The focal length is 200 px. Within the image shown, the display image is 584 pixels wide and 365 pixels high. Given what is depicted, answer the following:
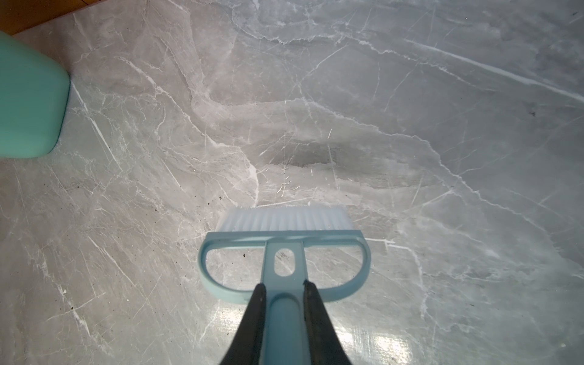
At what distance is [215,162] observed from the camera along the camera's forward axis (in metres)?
0.28

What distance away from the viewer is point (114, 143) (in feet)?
1.12

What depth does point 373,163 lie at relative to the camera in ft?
0.73

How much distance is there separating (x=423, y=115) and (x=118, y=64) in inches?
19.13

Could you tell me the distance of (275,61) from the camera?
0.28 metres

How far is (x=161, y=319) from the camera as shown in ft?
0.90

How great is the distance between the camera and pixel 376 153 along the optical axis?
0.22 m

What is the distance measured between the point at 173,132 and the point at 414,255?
1.121ft

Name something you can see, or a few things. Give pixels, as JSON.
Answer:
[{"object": "brush", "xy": [284, 221]}]

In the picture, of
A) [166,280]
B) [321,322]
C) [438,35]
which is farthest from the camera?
[166,280]

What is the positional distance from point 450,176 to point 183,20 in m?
0.43

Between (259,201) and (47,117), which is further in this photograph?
(47,117)

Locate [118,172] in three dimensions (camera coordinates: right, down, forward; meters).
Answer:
(-0.268, -0.006, 0.331)

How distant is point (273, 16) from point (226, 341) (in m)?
0.40

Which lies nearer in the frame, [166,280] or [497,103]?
[497,103]

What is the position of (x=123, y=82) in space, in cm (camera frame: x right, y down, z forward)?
(-28.2, -15.3, 35.7)

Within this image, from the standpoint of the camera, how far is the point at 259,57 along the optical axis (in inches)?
11.16

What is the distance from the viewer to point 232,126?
0.920 ft
